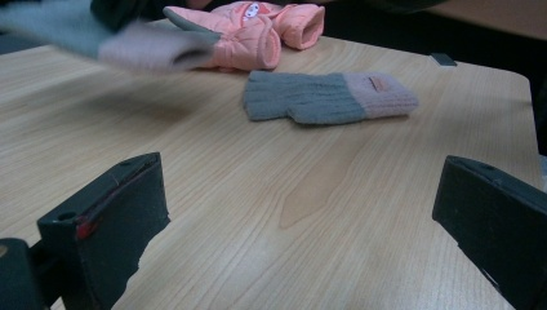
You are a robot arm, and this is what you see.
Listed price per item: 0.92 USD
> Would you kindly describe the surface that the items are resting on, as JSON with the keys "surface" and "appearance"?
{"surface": "table", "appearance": "light wood grain"}
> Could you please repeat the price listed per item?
0.92 USD
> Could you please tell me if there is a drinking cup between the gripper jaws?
No, there is no drinking cup between the gripper jaws.
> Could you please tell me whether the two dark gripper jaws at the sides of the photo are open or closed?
They are open
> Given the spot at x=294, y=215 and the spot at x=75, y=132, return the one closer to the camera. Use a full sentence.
In this photo, of the spot at x=294, y=215 and the spot at x=75, y=132, the one closer to the camera is the spot at x=294, y=215.
